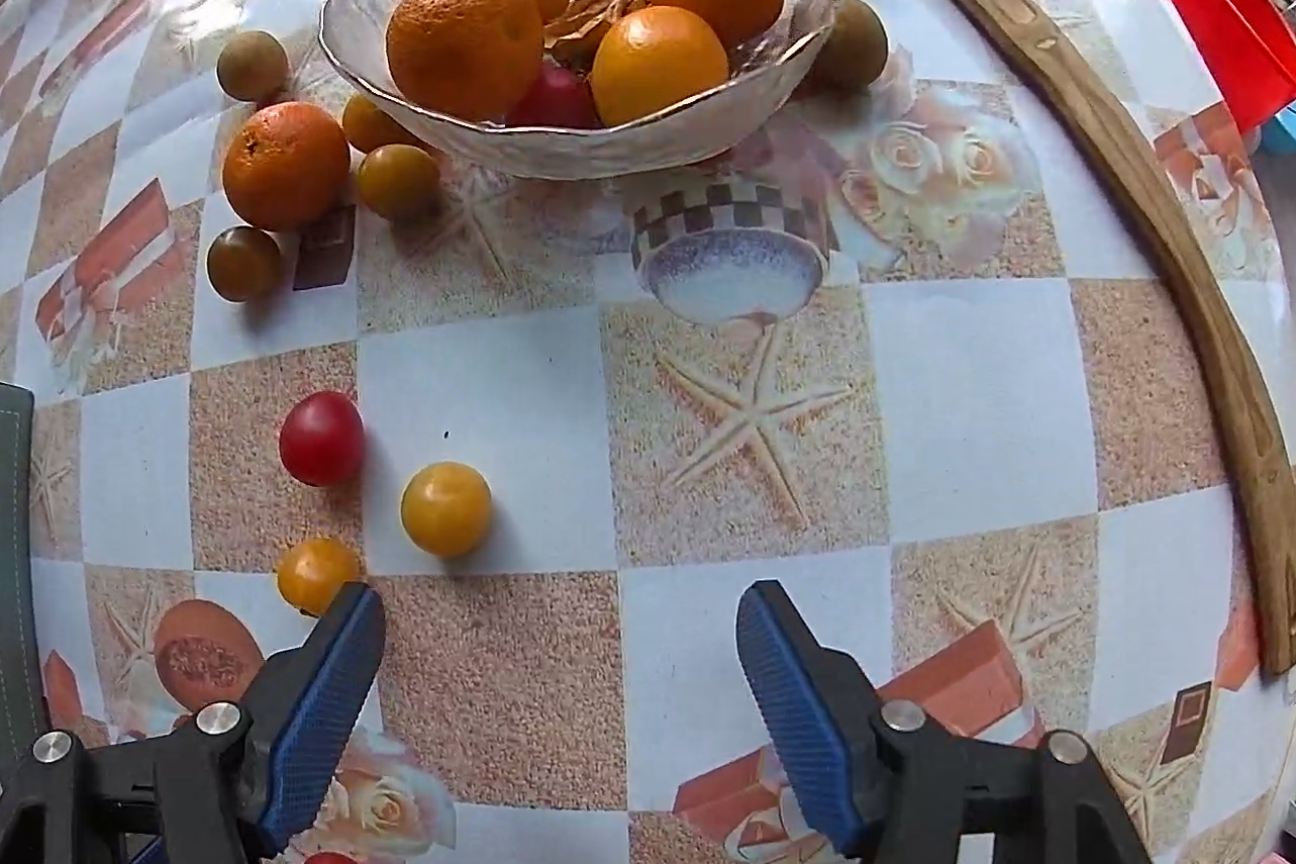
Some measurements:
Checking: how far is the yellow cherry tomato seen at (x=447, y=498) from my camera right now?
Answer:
5.3 inches
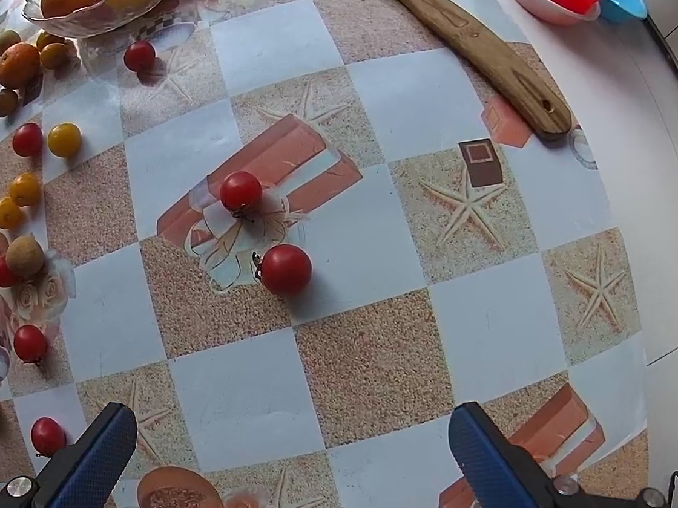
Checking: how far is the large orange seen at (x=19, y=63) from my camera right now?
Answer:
6.9 inches
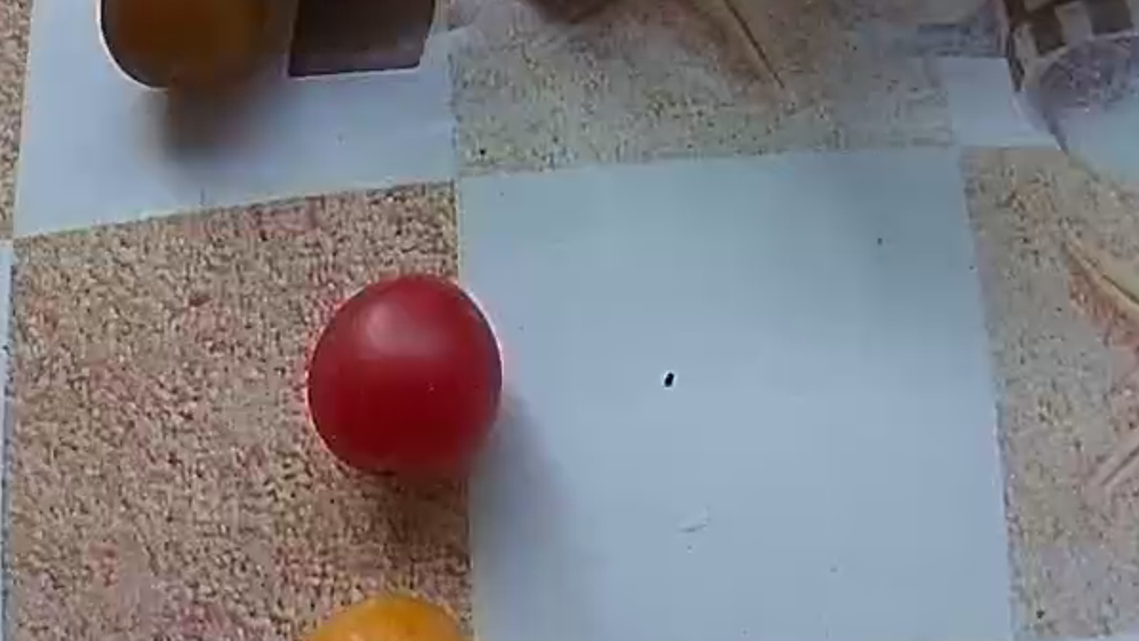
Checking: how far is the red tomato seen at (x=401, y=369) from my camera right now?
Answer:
5.1 inches
